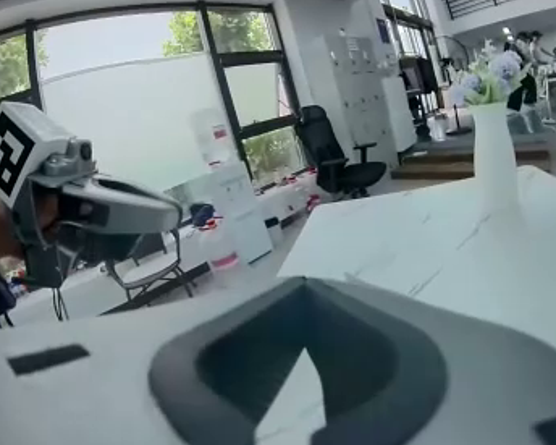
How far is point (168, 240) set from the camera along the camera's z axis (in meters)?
1.96

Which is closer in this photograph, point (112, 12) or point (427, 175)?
point (112, 12)

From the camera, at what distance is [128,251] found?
0.720 ft

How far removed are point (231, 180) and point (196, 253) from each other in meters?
0.70

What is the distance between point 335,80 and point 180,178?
1.89 meters

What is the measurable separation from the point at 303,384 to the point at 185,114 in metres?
2.50

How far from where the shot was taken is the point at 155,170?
7.273 feet

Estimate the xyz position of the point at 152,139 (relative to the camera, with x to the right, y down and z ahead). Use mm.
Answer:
(-1215, -730, 2128)

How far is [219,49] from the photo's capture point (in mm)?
2210

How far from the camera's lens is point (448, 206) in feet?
1.67

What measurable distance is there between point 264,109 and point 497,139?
270.1 centimetres

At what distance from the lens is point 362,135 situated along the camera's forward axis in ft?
8.14

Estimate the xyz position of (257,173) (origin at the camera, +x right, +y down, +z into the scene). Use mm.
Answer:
(-245, -562, 2831)

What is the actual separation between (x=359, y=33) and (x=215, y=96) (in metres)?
2.45

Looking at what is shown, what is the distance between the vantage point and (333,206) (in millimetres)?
765

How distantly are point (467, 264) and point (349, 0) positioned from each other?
13.168 feet

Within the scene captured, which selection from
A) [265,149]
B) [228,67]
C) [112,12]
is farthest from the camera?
[265,149]

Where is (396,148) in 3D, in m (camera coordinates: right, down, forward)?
(1.585, -0.944, 2.882)

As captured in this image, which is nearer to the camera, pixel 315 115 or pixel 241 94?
pixel 315 115

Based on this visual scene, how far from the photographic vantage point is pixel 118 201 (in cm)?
18.9

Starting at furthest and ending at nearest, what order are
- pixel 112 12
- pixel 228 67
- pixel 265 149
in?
pixel 265 149 → pixel 228 67 → pixel 112 12

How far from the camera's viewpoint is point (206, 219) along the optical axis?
7.514 feet
